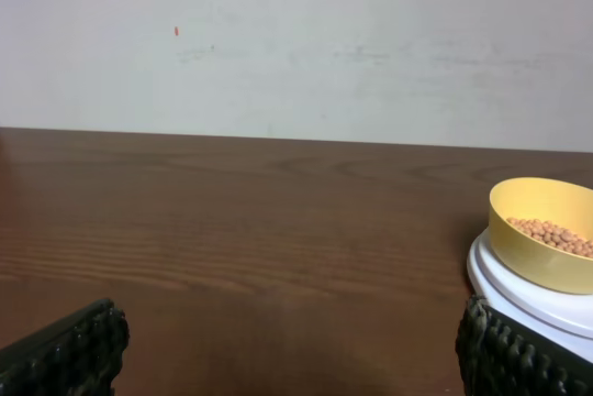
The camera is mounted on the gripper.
### Lateral shift needed to align the end effector with the white scale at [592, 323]?
1. 8 inches right
2. 8 inches left
1

### Lateral shift needed to align the end effector with the pale-yellow bowl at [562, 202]?
1. 10 inches right
2. 10 inches left
1

### Moving forward 2 inches along where it's aimed, does the hand stay short of the white scale?
1. Yes
2. No
1

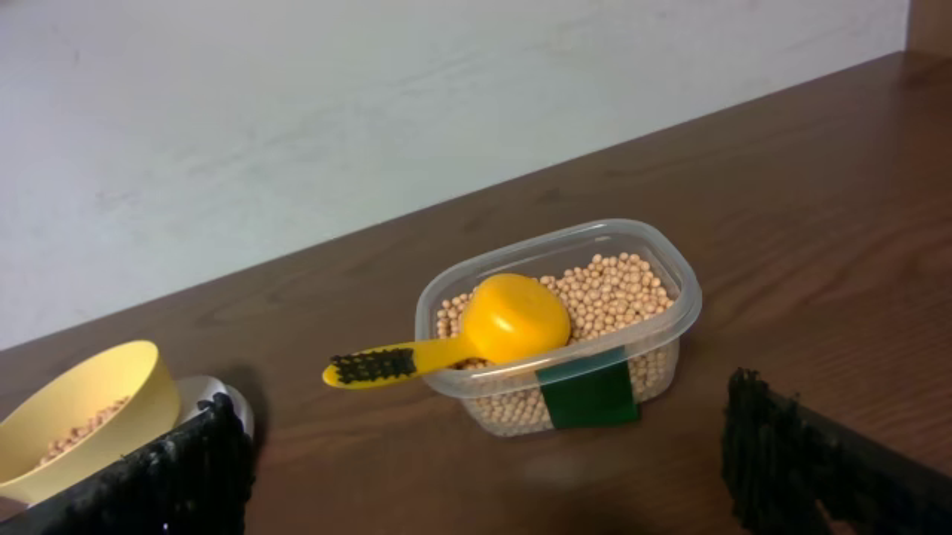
### Lateral shift needed to align the end effector with the pale-yellow bowl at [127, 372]?
1. 11 inches left
2. 11 inches right
1

### Lateral shift needed to align the end effector with the yellow scoop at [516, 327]?
1. 1 inch left
2. 1 inch right
2

### Moving forward 6.1 inches along where it's aimed, does the hand stay short of the pale-yellow bowl?
1. Yes
2. No
1

